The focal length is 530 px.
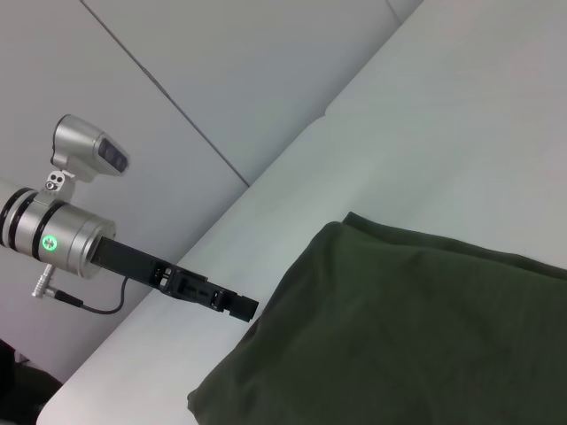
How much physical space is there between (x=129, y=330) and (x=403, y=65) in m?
0.523

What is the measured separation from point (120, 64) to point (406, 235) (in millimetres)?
491

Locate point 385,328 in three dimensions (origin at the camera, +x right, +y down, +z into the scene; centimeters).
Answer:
(7.0, 8.2, 38.4)

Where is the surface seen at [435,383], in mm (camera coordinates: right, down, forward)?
(89, 102, 327)

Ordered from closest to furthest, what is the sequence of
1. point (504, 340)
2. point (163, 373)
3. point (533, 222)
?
point (504, 340) < point (533, 222) < point (163, 373)

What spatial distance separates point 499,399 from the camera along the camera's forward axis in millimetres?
294

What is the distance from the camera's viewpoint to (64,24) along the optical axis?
70.3 cm

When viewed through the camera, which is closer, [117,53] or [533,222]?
[533,222]

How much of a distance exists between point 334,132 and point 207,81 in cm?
20.5

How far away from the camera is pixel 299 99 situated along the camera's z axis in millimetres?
857

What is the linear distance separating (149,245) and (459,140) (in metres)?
0.467

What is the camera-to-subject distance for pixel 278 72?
32.97 inches

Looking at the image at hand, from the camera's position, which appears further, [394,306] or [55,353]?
[55,353]

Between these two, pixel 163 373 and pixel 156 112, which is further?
pixel 156 112

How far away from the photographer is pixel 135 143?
75.7 cm

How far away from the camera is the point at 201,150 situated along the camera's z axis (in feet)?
2.621

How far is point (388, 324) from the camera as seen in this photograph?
38.5 cm

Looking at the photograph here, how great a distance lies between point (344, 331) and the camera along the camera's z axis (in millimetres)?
412

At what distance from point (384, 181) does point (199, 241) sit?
33.8cm

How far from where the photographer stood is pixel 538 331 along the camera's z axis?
307 mm

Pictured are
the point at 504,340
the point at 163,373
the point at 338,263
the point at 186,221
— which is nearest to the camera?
the point at 504,340

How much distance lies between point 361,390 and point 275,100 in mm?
568

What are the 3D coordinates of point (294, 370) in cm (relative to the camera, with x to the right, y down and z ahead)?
(0.5, 12.1, 41.8)
